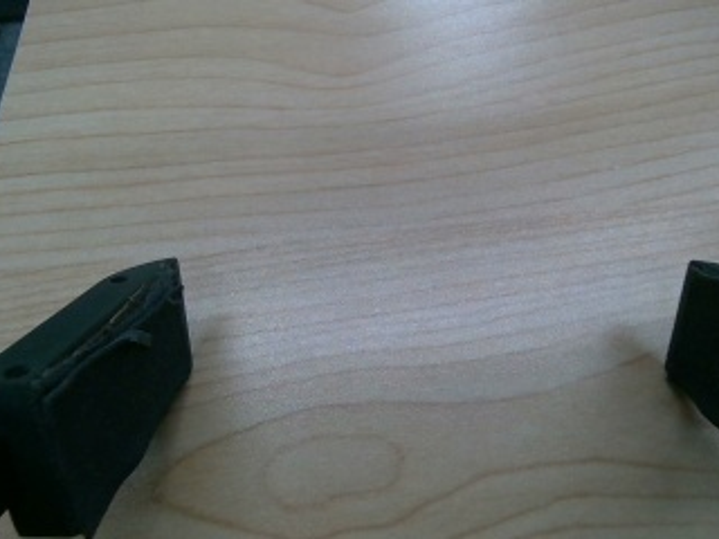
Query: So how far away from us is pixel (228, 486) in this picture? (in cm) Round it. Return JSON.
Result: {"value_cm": 9}
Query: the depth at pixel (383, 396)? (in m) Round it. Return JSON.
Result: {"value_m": 0.09}
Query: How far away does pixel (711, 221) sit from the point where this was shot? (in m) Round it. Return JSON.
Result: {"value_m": 0.11}
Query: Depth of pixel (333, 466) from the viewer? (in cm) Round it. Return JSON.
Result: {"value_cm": 9}
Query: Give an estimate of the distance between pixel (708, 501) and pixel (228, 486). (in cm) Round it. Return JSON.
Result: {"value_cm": 9}
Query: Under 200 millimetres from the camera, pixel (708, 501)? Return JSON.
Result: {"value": true}
